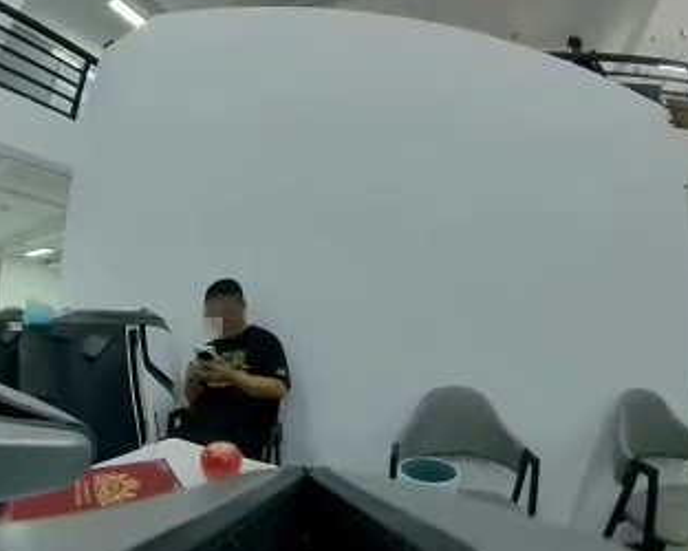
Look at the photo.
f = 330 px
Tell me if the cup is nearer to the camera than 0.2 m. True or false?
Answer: False.
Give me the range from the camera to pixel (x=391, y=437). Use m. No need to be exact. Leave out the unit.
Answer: 1.3
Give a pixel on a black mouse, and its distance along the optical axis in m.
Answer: Not in this picture.
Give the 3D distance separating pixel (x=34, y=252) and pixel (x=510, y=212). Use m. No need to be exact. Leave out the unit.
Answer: 7.0
